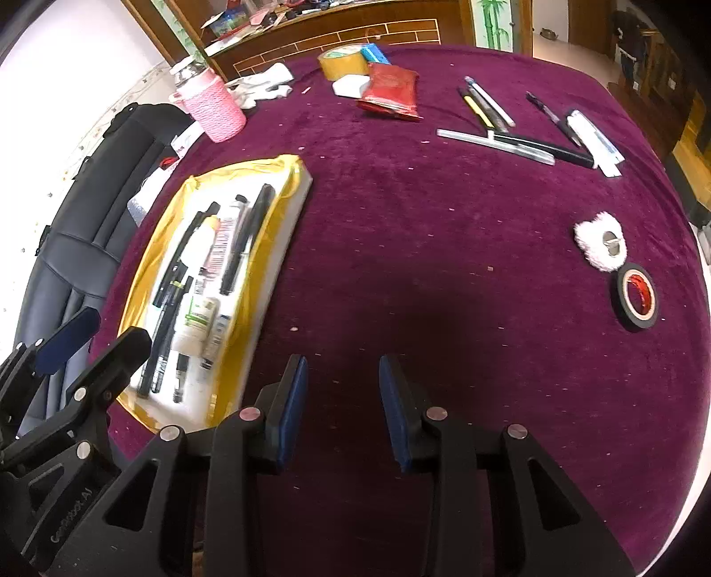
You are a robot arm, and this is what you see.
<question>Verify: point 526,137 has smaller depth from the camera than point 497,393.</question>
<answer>No.</answer>
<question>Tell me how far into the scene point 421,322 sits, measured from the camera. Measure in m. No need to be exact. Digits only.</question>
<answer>0.20</answer>
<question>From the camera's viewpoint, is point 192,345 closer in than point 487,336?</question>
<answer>No.</answer>
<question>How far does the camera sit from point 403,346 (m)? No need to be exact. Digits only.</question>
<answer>0.20</answer>
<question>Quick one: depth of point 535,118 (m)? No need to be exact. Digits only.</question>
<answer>0.25</answer>
